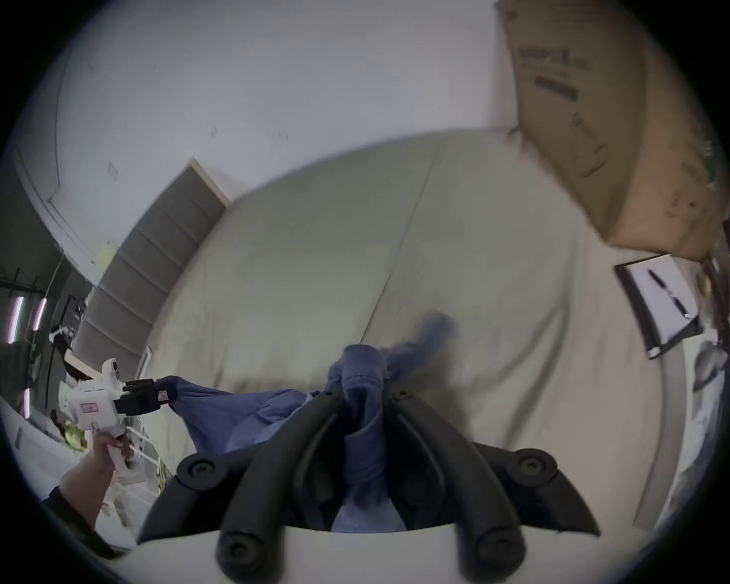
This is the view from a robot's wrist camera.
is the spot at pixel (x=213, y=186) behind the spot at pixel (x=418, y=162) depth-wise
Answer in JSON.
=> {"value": true}
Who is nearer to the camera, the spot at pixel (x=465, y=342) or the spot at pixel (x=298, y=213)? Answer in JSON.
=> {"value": "spot at pixel (x=465, y=342)"}
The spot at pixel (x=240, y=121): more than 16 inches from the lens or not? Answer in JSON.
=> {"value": true}
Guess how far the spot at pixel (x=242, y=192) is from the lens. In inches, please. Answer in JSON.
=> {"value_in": 40.6}
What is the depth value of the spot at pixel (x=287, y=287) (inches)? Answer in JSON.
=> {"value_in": 16.2}
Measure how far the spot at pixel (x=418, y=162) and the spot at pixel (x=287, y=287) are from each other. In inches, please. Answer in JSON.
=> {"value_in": 18.4}
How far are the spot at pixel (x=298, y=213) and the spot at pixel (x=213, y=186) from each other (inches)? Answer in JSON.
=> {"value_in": 35.3}
